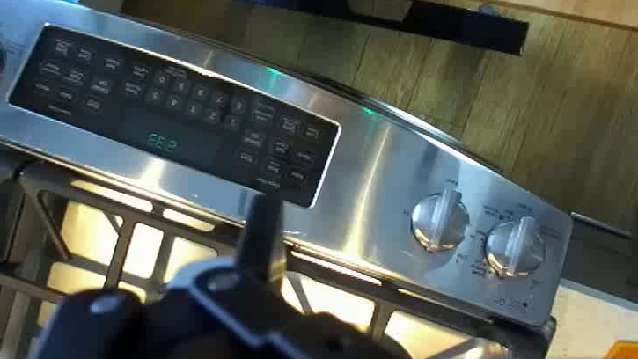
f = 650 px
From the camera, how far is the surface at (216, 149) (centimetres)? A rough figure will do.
about 60 cm
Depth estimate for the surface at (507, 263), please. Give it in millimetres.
about 577 mm
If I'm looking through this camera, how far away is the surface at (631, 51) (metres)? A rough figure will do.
about 1.51 m
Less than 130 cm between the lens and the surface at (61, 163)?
yes
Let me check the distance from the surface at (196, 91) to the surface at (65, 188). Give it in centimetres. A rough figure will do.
about 15 cm
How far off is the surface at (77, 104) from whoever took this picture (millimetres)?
about 614 mm
